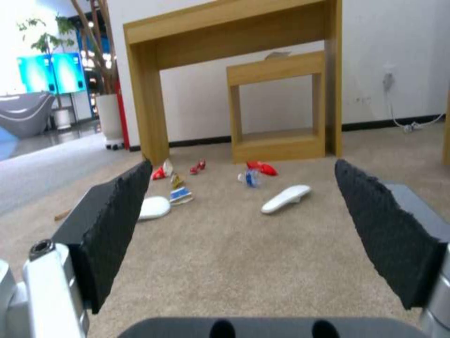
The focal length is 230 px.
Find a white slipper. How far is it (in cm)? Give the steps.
Location: (291, 195)
Opposite edges: (262, 207), (310, 187)
Apparent span = √((310 - 262)² + (207 - 187)²) = 52 px
Real span ≈ 22.2 cm
Distance = focal length · real span / apparent span = 230 · 22.2 / 52 = 98.2 cm
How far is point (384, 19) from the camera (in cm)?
167.5
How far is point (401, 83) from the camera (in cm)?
171.5
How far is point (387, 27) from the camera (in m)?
1.680
